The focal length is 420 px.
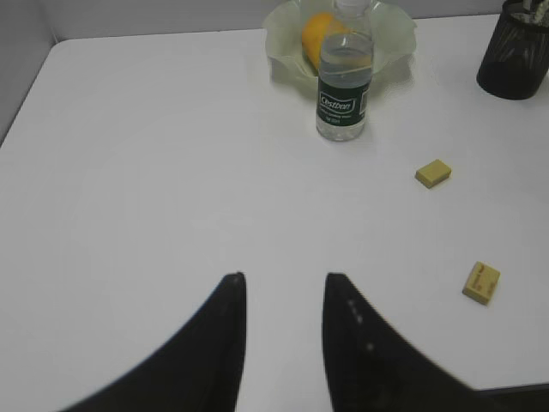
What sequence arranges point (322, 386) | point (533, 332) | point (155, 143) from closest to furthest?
point (322, 386)
point (533, 332)
point (155, 143)

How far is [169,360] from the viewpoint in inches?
2.97

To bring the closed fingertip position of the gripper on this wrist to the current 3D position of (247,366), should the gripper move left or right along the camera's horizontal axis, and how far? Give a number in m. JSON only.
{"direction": "left", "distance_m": 0.023}

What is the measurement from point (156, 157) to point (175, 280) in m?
0.168

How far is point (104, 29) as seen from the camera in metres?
0.669

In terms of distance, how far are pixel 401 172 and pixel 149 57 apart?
40.9 cm

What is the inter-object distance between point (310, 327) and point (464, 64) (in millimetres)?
457

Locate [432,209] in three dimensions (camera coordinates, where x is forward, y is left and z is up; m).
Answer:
(0.434, -0.162, -0.019)

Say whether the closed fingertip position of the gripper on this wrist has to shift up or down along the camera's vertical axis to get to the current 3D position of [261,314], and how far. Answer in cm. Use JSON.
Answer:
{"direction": "down", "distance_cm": 7.5}

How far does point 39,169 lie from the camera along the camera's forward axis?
0.485 meters

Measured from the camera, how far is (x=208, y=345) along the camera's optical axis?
81 millimetres

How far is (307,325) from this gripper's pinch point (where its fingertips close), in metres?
0.249

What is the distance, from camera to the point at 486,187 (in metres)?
0.452

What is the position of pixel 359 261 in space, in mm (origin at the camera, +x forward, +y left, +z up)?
(394, -80, -66)

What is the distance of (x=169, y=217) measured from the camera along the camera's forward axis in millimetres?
434

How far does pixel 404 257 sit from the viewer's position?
397 millimetres

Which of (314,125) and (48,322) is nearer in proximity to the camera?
(48,322)

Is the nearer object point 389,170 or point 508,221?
point 508,221

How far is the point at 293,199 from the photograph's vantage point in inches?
17.59

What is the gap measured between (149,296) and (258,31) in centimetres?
47.3

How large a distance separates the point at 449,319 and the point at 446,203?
12.9 centimetres

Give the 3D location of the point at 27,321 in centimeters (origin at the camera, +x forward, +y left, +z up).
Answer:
(36.3, 21.1, -11.2)

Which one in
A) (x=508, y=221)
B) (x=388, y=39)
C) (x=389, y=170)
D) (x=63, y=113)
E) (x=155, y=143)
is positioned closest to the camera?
(x=508, y=221)

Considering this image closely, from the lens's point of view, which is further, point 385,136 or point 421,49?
point 421,49

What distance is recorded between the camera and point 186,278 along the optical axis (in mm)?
387

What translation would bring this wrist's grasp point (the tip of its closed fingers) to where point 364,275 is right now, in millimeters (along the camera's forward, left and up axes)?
(264, -80, -45)

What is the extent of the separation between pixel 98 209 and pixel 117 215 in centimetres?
2.3
